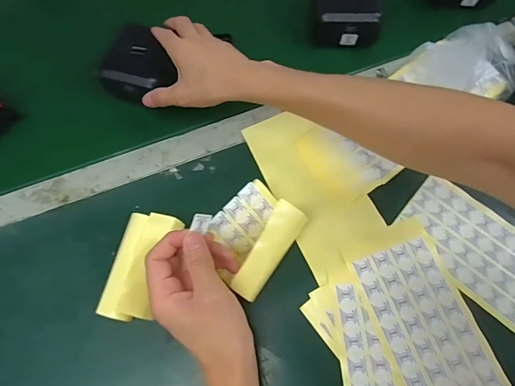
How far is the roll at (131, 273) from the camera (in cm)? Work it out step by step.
Edges: (159, 213), (122, 321)
Real span ≈ 11.1 cm
Span in the image = √((159 - 122)² + (321 - 213)²) = 114 px
Focal length ≈ 360 px
Depth = focal length · real span / span in the image = 360 · 11.1 / 114 = 35.1 cm
